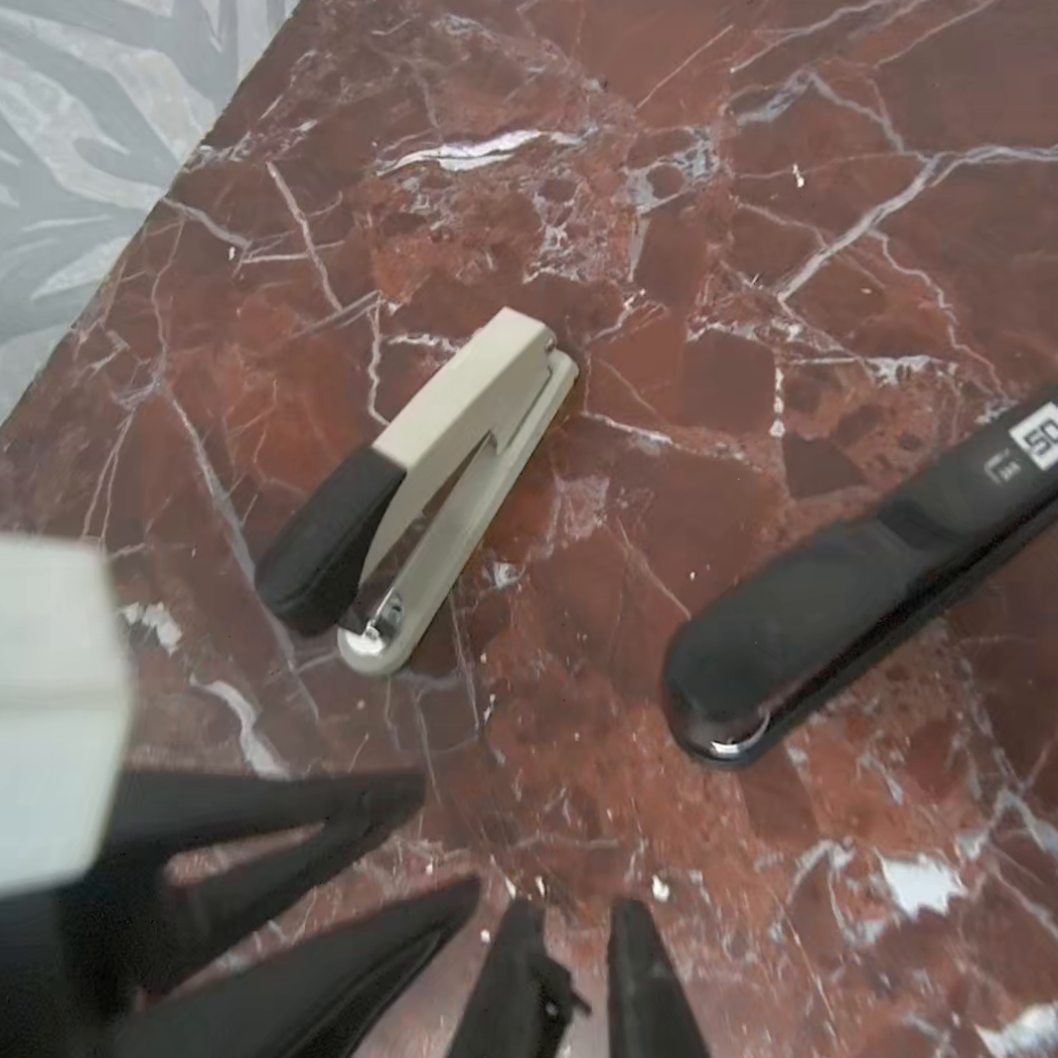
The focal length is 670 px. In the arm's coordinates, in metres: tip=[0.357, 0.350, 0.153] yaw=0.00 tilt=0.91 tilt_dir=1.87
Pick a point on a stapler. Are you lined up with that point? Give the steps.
Stapler: pixel (455, 445)
Going straight down, the gripper lands at: (715, 877)
Gap right in the picture ≈ -0.079 m
Gap up in the picture ≈ 0.142 m
Picture right, in the arm's axes = (cos(yaw), sin(yaw)) = (cos(0.00), sin(0.00)) = (1.000, 0.000)
Picture up, in the arm's axes = (-sin(yaw), cos(yaw)) = (0.000, 1.000)
Move = gap right × picture right + gap up × picture up = -0.079 × (1.000, 0.000) + 0.142 × (0.000, 1.000) = (-0.079, 0.142) m
New position = tip + move = (0.357, 0.350) + (-0.079, 0.142) = (0.278, 0.492) m
Distance to move = √((-0.079)² + 0.142²) = 0.162 m
Lined up (within 0.02 m)? 0.162 ≥ 0.02, so no
